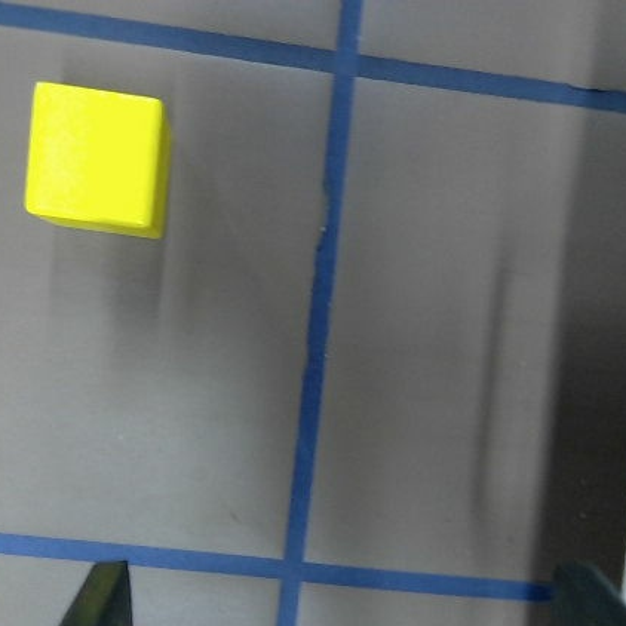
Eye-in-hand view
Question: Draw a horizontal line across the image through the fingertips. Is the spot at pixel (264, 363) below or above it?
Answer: above

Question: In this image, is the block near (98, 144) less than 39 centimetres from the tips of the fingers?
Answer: yes

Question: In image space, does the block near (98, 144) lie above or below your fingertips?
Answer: above

